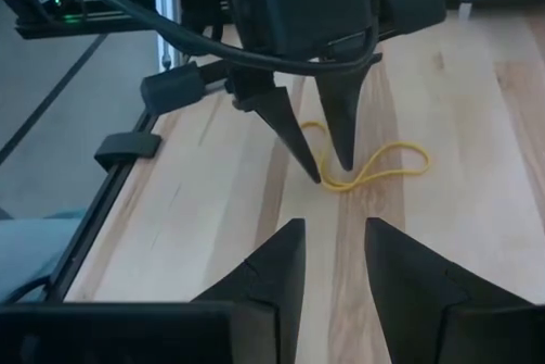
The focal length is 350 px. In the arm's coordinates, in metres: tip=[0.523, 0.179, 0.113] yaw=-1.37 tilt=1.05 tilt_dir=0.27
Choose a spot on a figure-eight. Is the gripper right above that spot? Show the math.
Figure-eight: at (372, 169)
Going straight down, the gripper lands at: (346, 337)
Error right in the image ≈ 0.029 m
Error up in the image ≈ 0.122 m
Image right, in the arm's axes = (cos(yaw), sin(yaw)) = (cos(-1.37), sin(-1.37)) = (0.199, -0.980)
Image up, in the arm's axes = (-sin(yaw), cos(yaw)) = (0.980, 0.199)
Move = error right × image right + error up × image up = 0.029 × (0.199, -0.980) + 0.122 × (0.980, 0.199) = (0.125, -0.004) m
Goal = tip + move = (0.523, 0.179) + (0.125, -0.004) = (0.648, 0.175) m
Distance to move = √(0.125² + (-0.004)²) = 0.125 m
Lined up (within 0.02 m)? 0.125 ≥ 0.02, so no
